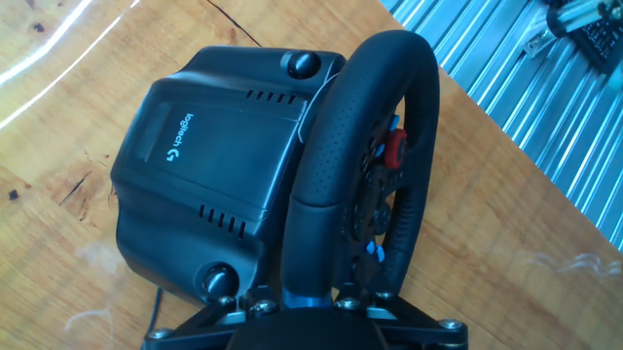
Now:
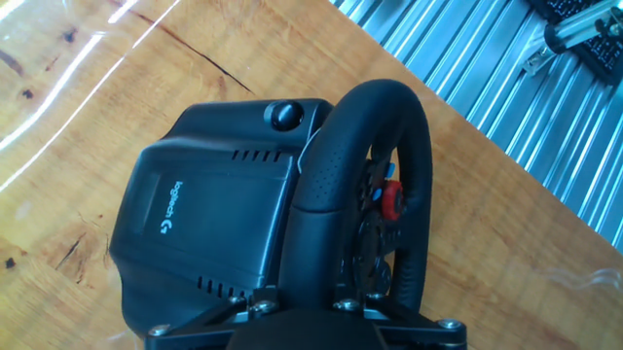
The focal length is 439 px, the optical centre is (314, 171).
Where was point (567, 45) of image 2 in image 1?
[567, 29]
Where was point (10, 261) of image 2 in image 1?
[13, 192]
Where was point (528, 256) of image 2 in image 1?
[517, 230]
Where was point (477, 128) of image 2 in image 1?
[477, 104]
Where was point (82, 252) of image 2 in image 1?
[86, 190]
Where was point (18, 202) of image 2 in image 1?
[25, 135]
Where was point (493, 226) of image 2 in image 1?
[486, 198]
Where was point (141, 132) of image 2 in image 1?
[151, 77]
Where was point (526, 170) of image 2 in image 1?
[520, 148]
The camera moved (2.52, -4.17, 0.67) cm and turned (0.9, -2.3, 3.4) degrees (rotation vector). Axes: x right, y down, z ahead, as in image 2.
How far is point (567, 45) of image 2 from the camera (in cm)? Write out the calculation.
Match in image 1: (567, 29)
Lens distortion: small
With the camera's turn undone = (567, 29) rotated by (-0.9, 2.3, -3.4) degrees = (581, 18)
Disparity in y = 18 − 45 = -27 px
Pixels from centre = 18 − 171 = -153 px
Depth = (focal length × move down − pixels from centre × move ahead) / disparity = (439 × (-4.17) − (-153) × 0.67) / (-27) = (-1830.63 − (-102.51)) / (-27) = -1728.12 / (-27) = 64.0 cm
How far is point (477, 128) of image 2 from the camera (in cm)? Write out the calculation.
Match in image 1: (477, 104)
Lens distortion: small
With the camera's turn undone = (477, 104) rotated by (-0.9, 2.3, -3.4) degrees = (493, 100)
Disparity in y = 100 − 128 = -28 px
Pixels from centre = 100 − 171 = -71 px
Depth = (focal length × move down − pixels from centre × move ahead) / disparity = (439 × (-4.17) − (-71) × 0.67) / (-28) = (-1830.63 − (-47.57)) / (-28) = -1783.06 / (-28) = 63.7 cm
